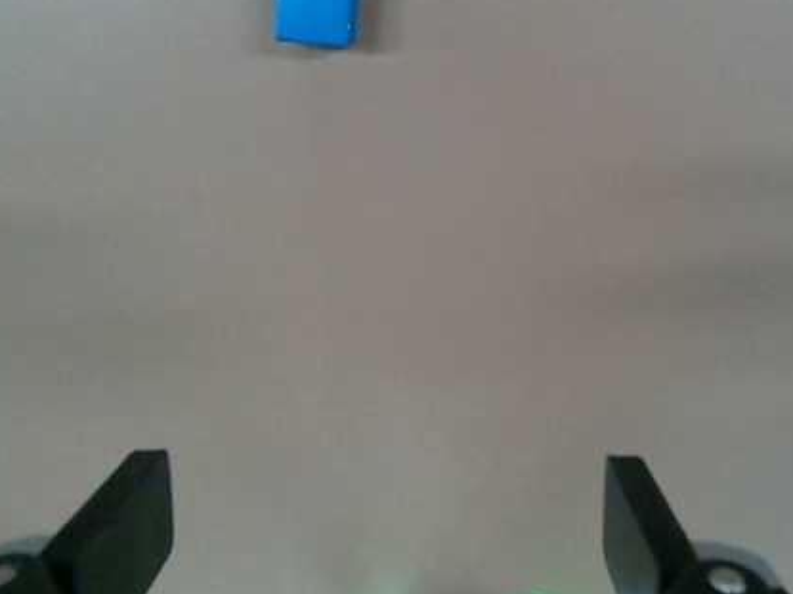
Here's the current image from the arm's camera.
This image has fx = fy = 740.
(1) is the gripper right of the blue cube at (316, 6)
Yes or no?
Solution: yes
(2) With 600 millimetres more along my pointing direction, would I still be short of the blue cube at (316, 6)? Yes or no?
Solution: no
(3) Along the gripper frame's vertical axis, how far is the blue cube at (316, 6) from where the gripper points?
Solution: up: 152 millimetres
